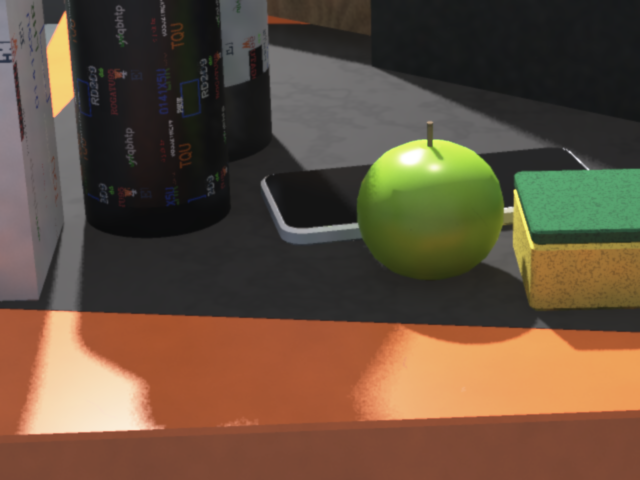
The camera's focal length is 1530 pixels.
camera to point (421, 439) distance pls
Round it. Reply in plain English. I'd say 0.53 meters.
please estimate depth for point (15, 360)
Round it. Reply in plain English. 0.58 meters or so.
How far is it from point (478, 211) over to point (15, 360)? Round it. Reply in plain English. About 0.19 meters.
